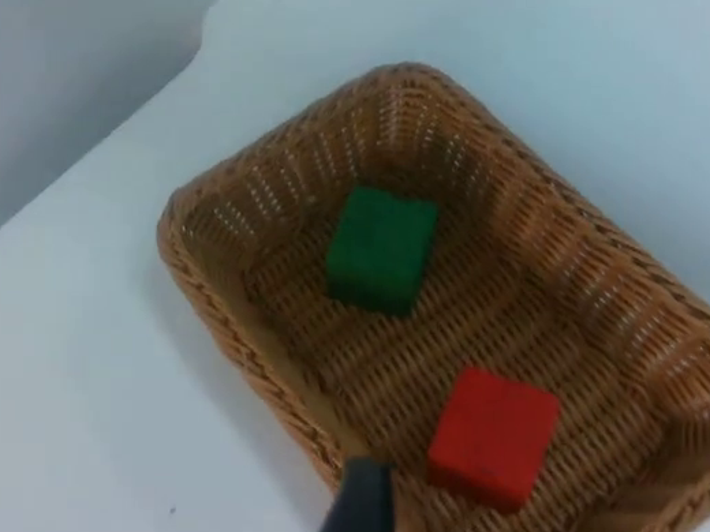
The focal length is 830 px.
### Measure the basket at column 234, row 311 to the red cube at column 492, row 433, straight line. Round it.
14 centimeters

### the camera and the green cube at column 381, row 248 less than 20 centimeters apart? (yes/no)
no

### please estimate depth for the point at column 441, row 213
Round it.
51 centimeters

